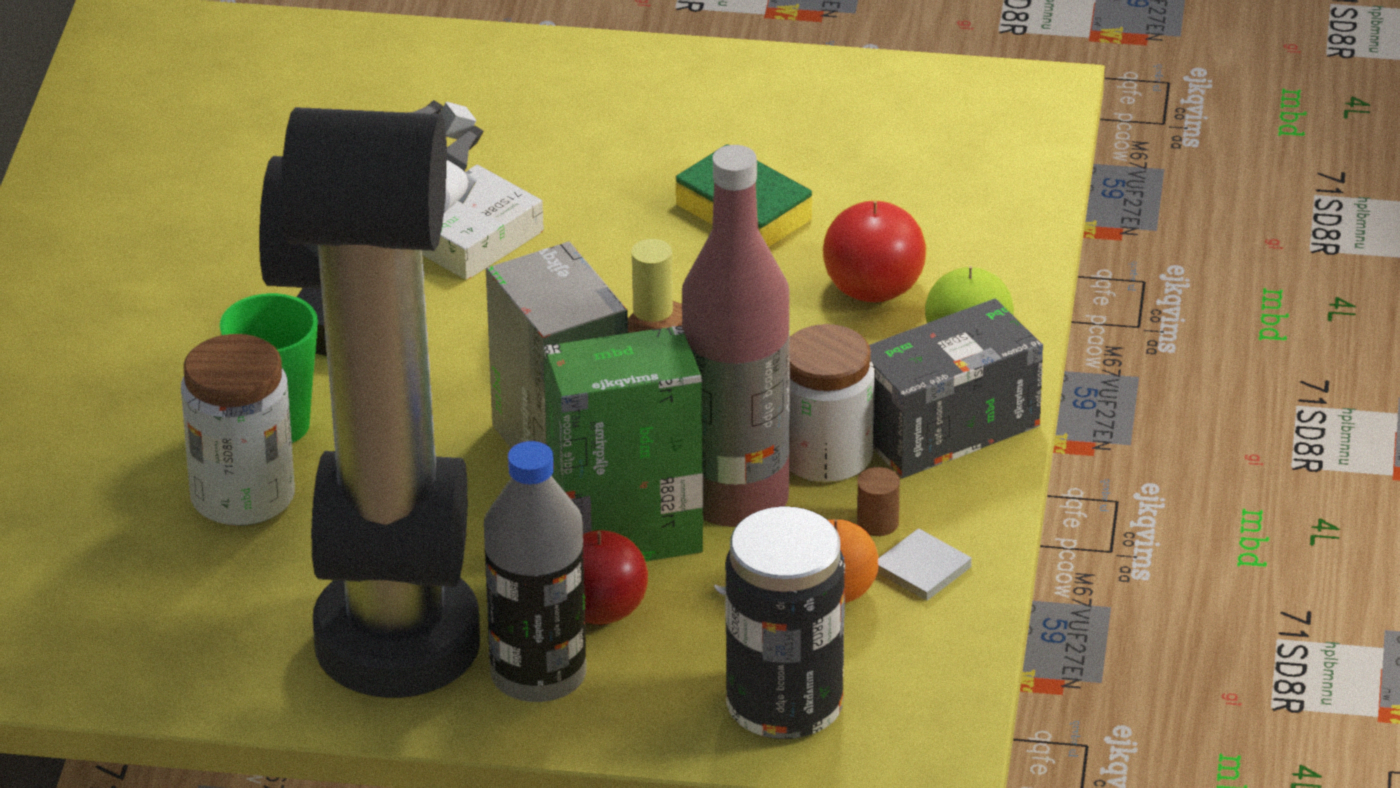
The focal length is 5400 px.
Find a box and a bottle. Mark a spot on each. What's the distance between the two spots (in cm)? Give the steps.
Box: at (629, 437), depth ≈ 378.4 cm
Bottle: at (535, 582), depth ≈ 367.4 cm
Difference in the image plane ≈ 11.6 cm
Depth difference = 378.4 - 367.4 = 11.0 cm
Straight-line distance = √(difference in the image plane² + depth difference²) = √(11.6² + 11.0²) = 16.0 cm
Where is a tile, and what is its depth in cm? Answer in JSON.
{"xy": [923, 564], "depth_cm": 384.1}
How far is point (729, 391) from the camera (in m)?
3.811
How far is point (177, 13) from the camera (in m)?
4.406
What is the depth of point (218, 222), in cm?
418.2
